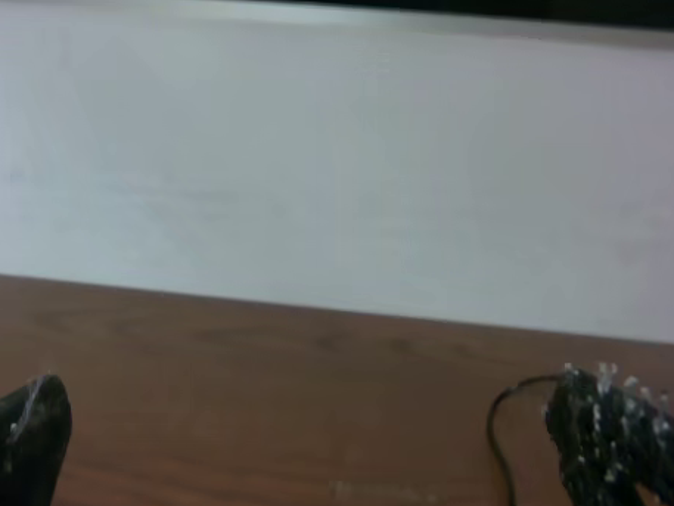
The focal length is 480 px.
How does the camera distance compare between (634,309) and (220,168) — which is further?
(634,309)

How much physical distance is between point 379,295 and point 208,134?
30.8 cm

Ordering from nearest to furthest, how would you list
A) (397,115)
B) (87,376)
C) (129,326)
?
(87,376) < (129,326) < (397,115)

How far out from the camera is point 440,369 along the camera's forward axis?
54.9 cm

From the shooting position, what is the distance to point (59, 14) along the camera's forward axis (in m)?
0.544

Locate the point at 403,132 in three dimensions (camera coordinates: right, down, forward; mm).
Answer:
(80, -148, 594)

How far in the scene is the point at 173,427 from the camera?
1.327 feet

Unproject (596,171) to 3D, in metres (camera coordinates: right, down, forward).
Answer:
(0.319, -0.100, 0.613)

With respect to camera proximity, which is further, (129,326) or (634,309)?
(634,309)

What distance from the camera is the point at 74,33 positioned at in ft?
1.806

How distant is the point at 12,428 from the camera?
76 millimetres

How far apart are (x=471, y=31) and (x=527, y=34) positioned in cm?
6.5

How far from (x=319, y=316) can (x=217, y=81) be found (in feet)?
1.060

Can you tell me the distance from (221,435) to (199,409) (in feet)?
0.138

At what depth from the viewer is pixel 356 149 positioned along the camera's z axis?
599mm

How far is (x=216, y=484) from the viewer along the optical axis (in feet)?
1.159

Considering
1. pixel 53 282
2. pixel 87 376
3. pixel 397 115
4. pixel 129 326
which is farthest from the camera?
pixel 53 282

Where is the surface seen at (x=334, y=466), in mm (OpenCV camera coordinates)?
(-3, 173, 388)

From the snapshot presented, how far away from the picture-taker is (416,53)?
0.567 metres

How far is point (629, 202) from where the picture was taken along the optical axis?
62.6cm

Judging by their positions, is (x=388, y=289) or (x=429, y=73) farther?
(x=388, y=289)

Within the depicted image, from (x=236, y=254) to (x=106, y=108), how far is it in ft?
0.808

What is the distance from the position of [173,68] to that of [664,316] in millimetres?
717
